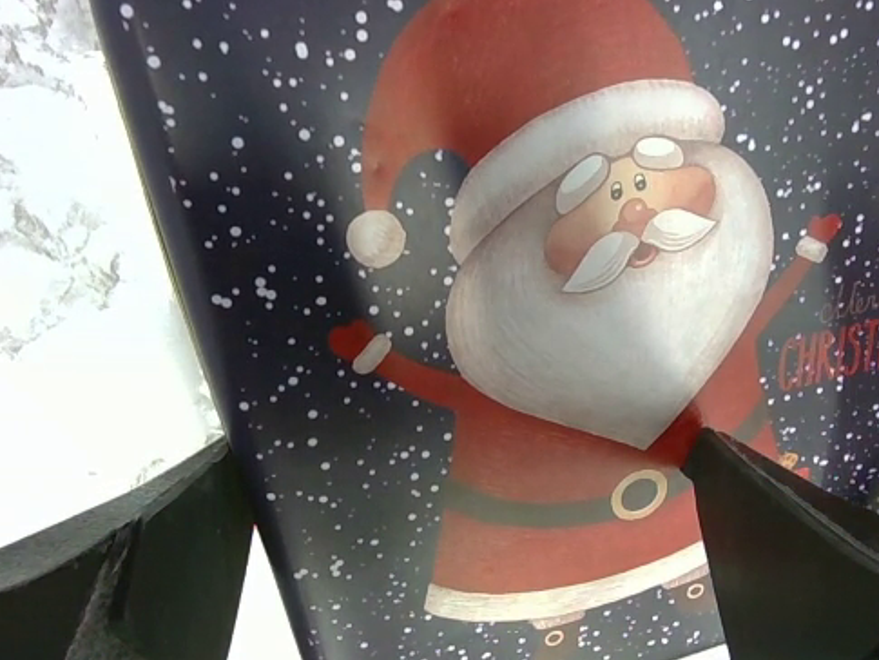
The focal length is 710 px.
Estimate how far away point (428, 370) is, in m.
0.122
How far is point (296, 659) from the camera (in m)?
0.239
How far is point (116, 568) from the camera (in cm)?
8.6
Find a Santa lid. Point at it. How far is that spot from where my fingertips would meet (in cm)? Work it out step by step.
Where the fingertips would meet: at (480, 454), depth: about 14.9 cm
Santa lid: at (540, 64), depth: about 10.6 cm
Ahead = object depth - fingertip depth = 10.6 - 14.9 = -4.3 cm
Right of the fingertips: about 1.0 cm
Down from the fingertips: about -6.4 cm
Straight-line distance = sqrt(ahead^2 + right^2 + down^2) = sqrt((-4.3)^2 + 1.0^2 + (-6.4)^2) = 7.8 cm
